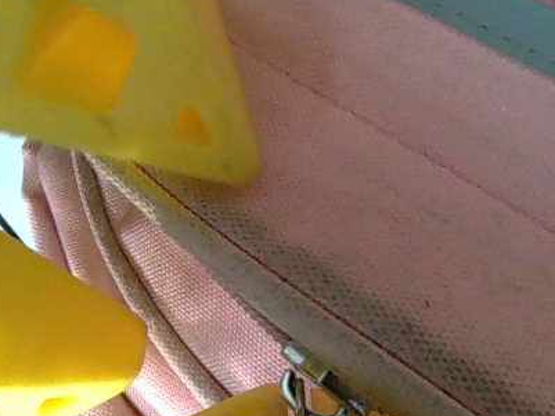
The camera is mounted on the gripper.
How far into the scene is the point at column 456, row 303, counting from the camera? [centimeters]
Answer:
Approx. 6.3 cm
Out of the point at column 195, row 108 and the point at column 310, row 393, which one is the farther away?
Answer:
The point at column 310, row 393
From where this photo was taken, how far away is the point at column 361, row 322? [centimeters]
Answer:
Approx. 6.3 cm
Depth of the point at column 479, row 243 from the viewer? [centimeters]
Answer:
Approx. 6.7 cm
What's the depth of the point at column 241, row 249 in this frame? [centimeters]
Answer:
Approx. 7.0 cm
